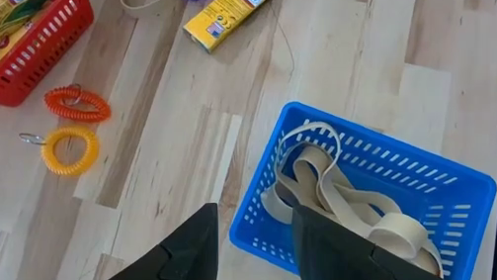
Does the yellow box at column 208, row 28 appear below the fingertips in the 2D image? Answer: no
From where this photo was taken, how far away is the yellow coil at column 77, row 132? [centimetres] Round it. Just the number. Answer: 30
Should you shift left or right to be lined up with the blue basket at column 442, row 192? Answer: right
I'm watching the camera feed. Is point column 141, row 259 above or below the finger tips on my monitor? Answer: below
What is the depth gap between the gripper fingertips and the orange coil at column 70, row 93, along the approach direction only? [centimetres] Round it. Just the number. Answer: 22
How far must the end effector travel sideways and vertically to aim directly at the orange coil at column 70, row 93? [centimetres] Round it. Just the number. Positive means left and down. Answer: [16, -2]
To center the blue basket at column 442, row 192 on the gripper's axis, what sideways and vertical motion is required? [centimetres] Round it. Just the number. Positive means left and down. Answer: [-16, 5]
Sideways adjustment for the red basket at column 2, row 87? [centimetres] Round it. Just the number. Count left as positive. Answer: 21
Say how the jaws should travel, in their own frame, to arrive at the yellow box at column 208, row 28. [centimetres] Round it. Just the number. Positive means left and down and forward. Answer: [2, -7, 23]
